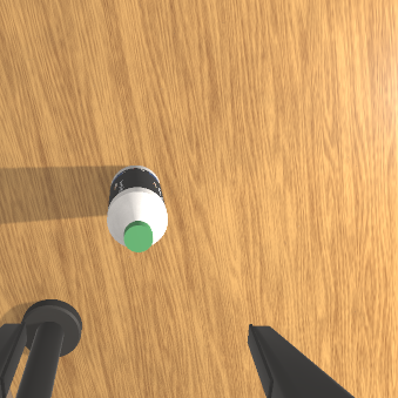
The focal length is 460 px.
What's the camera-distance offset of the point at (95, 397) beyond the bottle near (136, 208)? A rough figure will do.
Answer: around 23 centimeters
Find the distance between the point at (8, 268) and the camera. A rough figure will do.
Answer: around 63 centimeters
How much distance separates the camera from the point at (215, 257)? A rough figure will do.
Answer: around 67 centimeters
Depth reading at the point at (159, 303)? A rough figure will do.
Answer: around 68 centimeters
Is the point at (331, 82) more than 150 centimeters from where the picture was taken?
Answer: no
